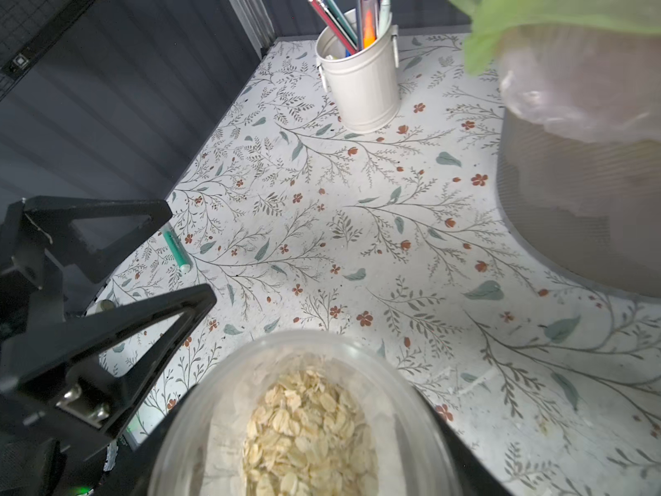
Prompt: Is it the case that the surface at column 602, row 388 lies farther from the camera than the surface at column 240, row 292?
Response: no

Prompt: From the camera, how far is the surface at column 591, row 284?
Response: 259 mm

Prompt: which one is more distant the surface at column 452, row 333 or the surface at column 467, row 78
Response: the surface at column 467, row 78

